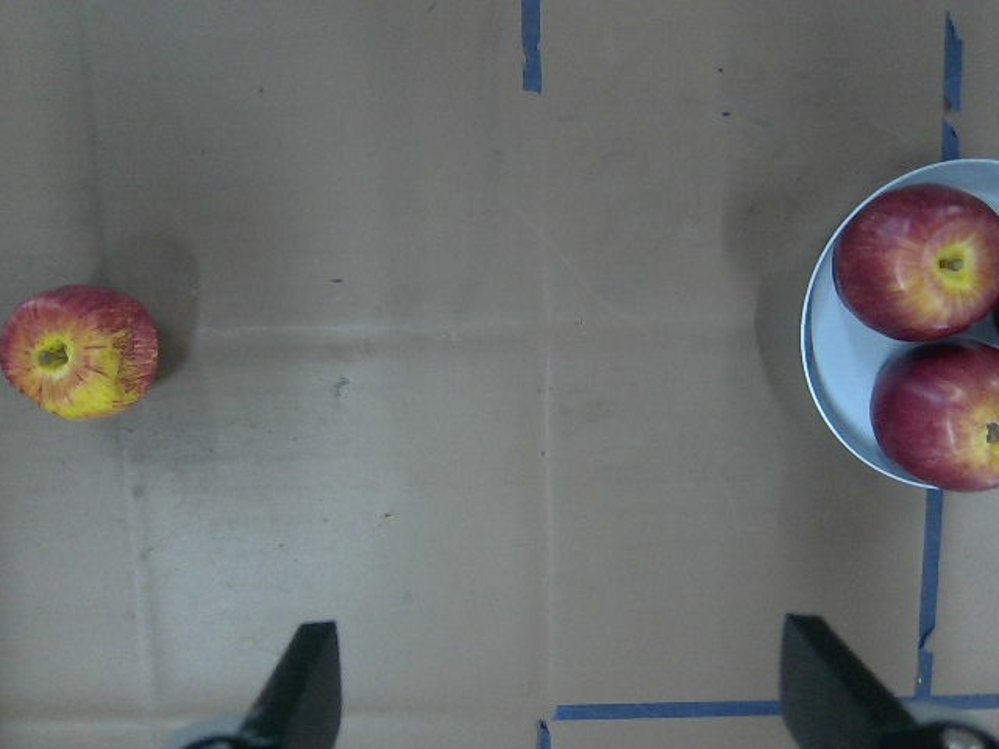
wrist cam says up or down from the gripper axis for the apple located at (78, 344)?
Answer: up
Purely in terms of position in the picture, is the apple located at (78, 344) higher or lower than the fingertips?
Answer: higher
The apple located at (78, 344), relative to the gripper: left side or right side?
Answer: left
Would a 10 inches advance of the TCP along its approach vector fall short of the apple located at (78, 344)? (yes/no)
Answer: no
